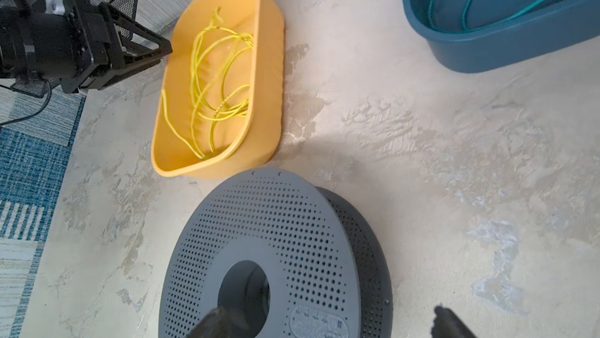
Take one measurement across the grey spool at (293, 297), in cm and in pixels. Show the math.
True size ≈ 20.6 cm
Opposite edges: (161, 297), (390, 297)
Apparent size = 390 − 161 = 229 px
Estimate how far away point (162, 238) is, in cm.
40.6
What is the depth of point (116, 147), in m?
0.553
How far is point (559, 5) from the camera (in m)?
0.176
